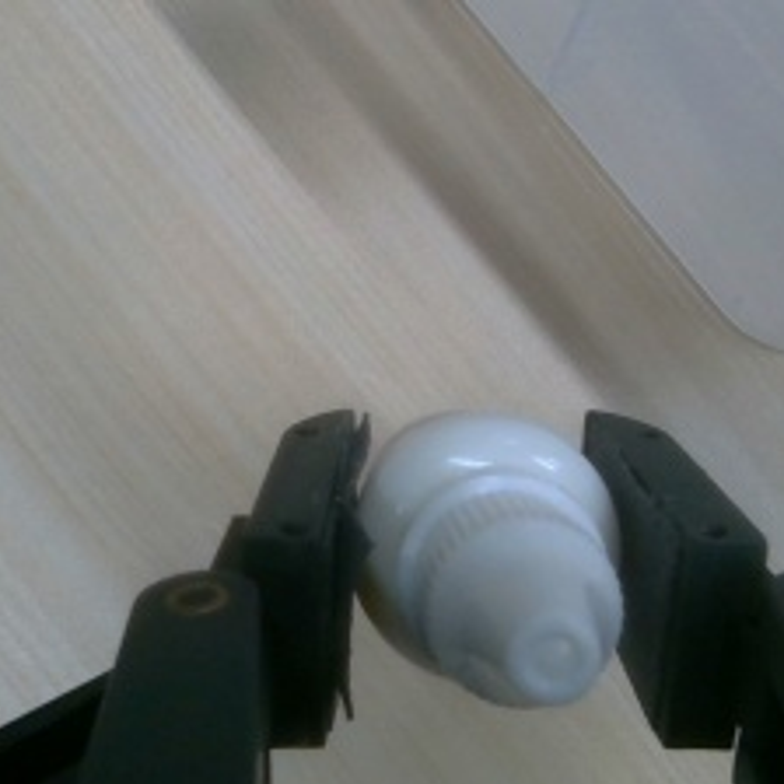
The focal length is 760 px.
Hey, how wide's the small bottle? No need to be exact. 26 mm
